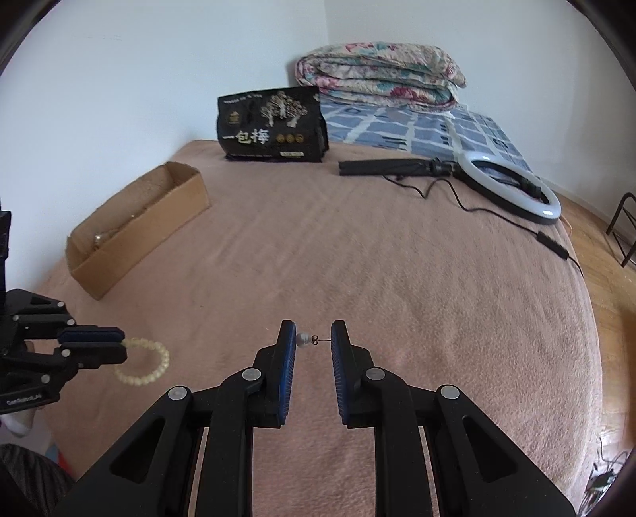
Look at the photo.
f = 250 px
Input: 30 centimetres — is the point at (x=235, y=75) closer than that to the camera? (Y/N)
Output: N
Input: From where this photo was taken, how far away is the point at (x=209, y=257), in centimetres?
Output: Roughly 28.3 centimetres
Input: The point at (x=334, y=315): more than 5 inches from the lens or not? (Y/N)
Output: Y
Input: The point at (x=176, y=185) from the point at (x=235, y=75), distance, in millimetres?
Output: Roughly 558 millimetres
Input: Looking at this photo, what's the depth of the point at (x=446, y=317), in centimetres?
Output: Roughly 19.8 centimetres
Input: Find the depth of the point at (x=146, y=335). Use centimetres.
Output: Roughly 21.1 centimetres
